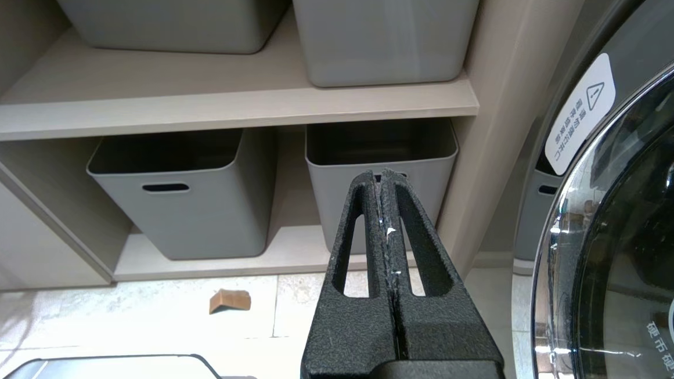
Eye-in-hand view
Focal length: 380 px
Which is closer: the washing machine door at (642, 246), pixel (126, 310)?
That would be the washing machine door at (642, 246).

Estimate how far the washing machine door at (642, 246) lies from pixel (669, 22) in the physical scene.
That's roughly 14.4 centimeters.

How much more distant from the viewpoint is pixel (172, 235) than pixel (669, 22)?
54.8 centimeters more distance.

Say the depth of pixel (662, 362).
Pixel (662, 362) sits about 22.9 centimeters away.

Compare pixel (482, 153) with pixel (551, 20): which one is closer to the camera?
Should be pixel (551, 20).

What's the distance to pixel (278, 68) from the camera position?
Depth: 61.6 centimeters.

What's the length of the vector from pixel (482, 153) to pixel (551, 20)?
I'd say 19.6 centimeters.

